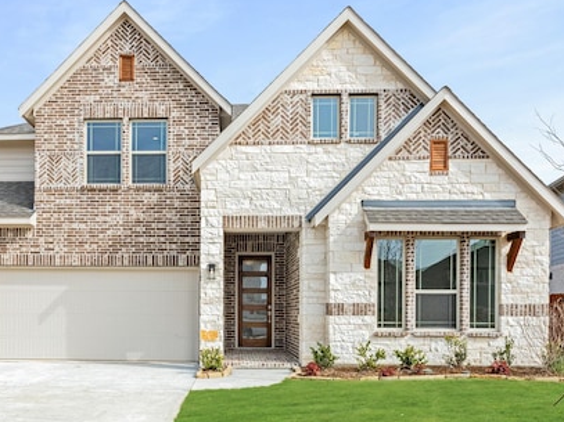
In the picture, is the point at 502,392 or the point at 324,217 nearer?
the point at 502,392

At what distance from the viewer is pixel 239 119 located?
50.6 ft

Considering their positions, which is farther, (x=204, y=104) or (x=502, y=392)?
(x=204, y=104)

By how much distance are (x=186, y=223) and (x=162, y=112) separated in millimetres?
2860

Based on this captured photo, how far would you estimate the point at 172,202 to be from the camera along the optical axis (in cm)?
1726

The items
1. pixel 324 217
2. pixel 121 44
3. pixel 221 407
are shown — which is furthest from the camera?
pixel 121 44

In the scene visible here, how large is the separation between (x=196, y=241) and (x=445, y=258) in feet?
19.8

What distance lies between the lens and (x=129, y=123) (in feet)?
56.8

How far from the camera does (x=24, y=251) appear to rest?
1695cm

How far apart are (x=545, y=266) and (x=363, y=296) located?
380cm

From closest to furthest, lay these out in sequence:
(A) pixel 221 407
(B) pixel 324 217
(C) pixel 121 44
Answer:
(A) pixel 221 407, (B) pixel 324 217, (C) pixel 121 44

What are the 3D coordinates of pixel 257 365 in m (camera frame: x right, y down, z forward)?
(-0.55, 3.39, 15.27)

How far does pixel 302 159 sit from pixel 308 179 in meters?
0.47

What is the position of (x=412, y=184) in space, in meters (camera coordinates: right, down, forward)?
(2.73, -0.56, 14.76)

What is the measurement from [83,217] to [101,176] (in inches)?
45.0

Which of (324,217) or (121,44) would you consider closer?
(324,217)

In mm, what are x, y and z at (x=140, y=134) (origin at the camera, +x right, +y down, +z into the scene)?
(-3591, -1937, 17385)

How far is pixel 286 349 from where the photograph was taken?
18.1 m

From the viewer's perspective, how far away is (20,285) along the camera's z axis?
17136 millimetres

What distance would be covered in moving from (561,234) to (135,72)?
19.7 metres

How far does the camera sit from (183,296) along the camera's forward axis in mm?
17241

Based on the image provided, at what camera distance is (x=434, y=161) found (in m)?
14.8

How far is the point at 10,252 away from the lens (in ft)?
55.6
